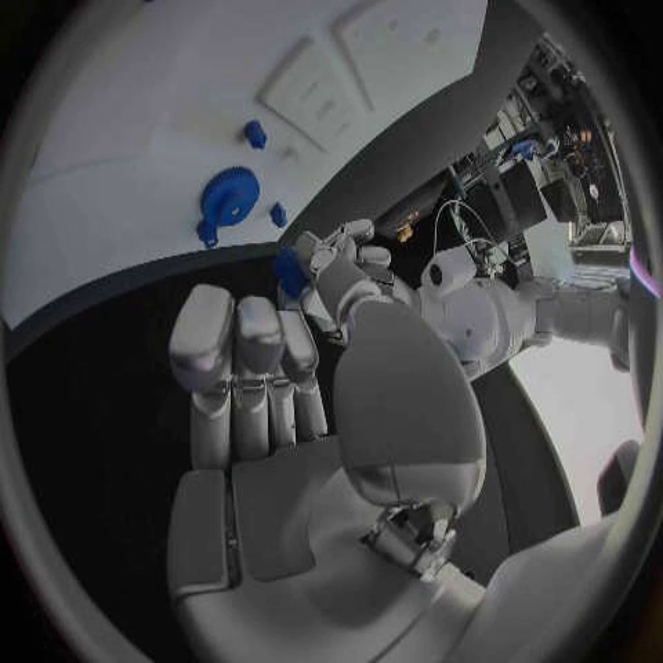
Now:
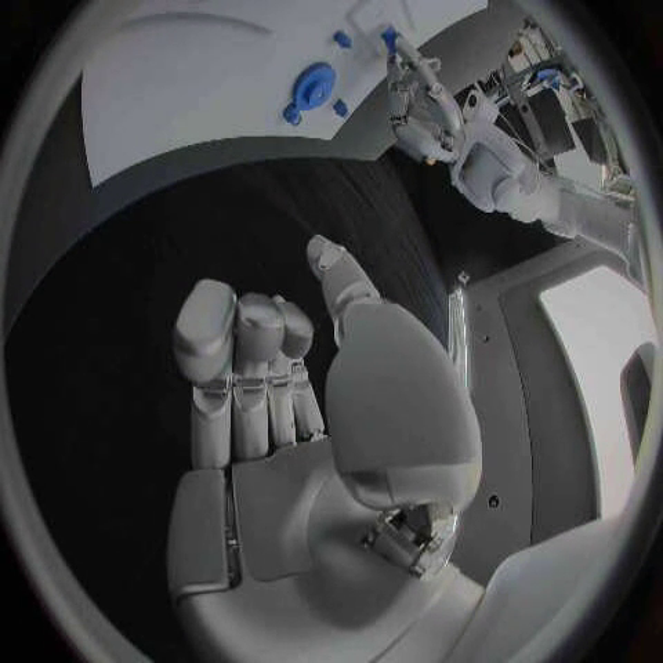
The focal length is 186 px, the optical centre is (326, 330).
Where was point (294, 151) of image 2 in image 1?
[231, 256]
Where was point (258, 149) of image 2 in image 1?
[180, 264]
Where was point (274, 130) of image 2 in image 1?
[191, 247]
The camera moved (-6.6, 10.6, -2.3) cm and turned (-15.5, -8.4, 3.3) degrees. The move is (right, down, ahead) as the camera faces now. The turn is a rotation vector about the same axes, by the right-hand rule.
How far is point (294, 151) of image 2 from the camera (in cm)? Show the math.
Match in image 1: (231, 256)
Lens distortion: too large to triangulate
Depth ≈ 28.4 cm
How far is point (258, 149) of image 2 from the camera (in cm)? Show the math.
Match in image 1: (180, 264)
Lens distortion: too large to triangulate
Depth ≈ 21.8 cm
